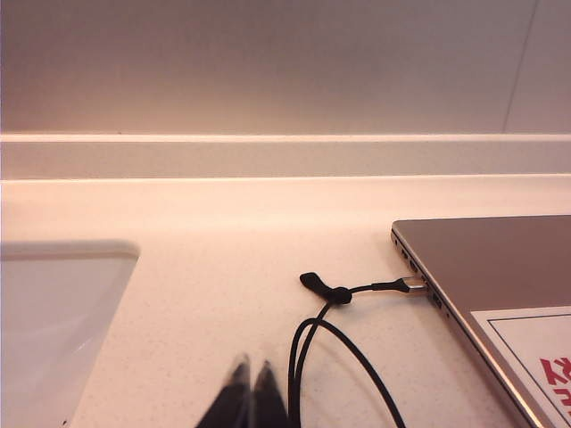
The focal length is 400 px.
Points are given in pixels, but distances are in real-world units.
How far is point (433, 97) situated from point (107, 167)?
16.19 inches

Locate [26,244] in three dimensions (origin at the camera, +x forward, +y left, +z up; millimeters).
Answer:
(365, 239, -27)

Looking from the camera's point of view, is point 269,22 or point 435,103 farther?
point 435,103

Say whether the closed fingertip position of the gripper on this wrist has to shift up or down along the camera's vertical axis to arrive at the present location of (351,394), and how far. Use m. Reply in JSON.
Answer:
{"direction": "down", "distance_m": 0.063}

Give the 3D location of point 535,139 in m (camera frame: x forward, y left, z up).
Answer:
(0.543, -0.324, 0.101)

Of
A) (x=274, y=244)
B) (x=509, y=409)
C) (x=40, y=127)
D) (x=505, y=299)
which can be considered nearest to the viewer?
(x=509, y=409)

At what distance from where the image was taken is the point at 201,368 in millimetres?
242

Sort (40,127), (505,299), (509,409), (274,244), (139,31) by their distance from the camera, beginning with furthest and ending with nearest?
(40,127) → (139,31) → (274,244) → (505,299) → (509,409)

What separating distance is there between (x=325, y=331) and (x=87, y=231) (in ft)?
0.829

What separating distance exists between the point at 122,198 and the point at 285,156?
0.650ft

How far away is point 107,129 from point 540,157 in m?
0.561

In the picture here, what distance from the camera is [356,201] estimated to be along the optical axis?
1.524 feet

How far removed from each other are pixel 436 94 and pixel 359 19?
0.138 m

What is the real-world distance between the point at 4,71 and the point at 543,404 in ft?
1.842

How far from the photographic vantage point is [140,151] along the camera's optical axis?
487mm

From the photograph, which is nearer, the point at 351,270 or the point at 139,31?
the point at 351,270

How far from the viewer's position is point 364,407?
0.221 metres

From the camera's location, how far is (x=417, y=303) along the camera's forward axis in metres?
0.303

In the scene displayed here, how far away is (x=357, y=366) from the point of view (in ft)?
0.809

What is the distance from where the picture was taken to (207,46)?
1.494 ft

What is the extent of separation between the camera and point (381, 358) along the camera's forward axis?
0.831ft

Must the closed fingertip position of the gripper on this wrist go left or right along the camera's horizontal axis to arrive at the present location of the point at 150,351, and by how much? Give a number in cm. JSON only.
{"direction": "left", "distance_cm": 8.0}

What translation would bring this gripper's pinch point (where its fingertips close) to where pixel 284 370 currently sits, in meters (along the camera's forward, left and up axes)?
(0.148, -0.004, -0.055)

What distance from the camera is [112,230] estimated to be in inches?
15.36

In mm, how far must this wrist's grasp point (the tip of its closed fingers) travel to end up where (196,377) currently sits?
159

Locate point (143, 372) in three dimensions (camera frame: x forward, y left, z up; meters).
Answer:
(0.239, 0.088, -0.092)
